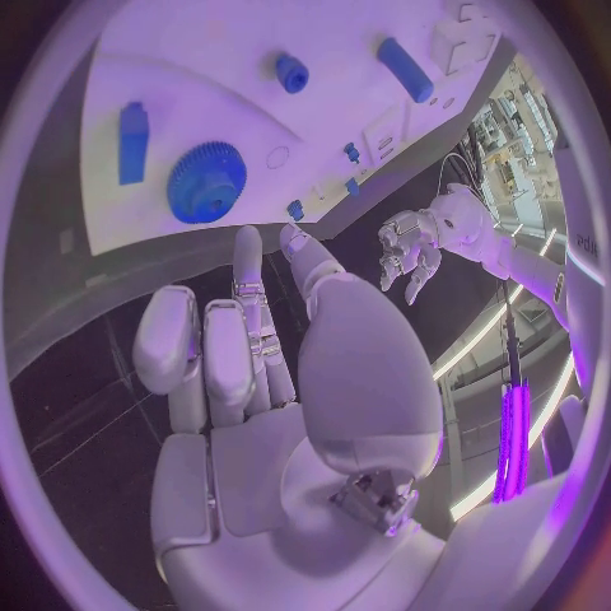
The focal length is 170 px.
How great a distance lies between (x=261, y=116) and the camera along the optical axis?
86 millimetres

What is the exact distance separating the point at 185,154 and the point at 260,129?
53 mm

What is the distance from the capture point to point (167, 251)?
0.497 ft

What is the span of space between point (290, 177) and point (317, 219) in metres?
0.235

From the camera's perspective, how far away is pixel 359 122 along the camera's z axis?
0.447 ft

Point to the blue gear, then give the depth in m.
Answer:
[204, 182], 0.089 m

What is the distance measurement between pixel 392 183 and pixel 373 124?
1.369 ft

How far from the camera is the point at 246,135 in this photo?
0.308 feet

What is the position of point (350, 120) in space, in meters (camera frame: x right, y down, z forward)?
(0.051, -0.147, 0.128)

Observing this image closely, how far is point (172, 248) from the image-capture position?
0.510ft

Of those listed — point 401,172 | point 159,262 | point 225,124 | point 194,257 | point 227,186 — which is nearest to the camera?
point 225,124

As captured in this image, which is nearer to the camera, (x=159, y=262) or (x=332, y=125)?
(x=332, y=125)

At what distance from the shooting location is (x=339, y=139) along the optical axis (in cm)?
15.1

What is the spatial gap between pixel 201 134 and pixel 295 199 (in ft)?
0.572

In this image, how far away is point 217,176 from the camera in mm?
91

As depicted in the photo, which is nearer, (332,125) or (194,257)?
(332,125)

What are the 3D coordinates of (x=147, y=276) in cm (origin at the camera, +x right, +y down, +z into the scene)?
(-17.8, -2.7, 15.3)

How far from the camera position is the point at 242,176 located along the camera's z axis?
0.359 feet
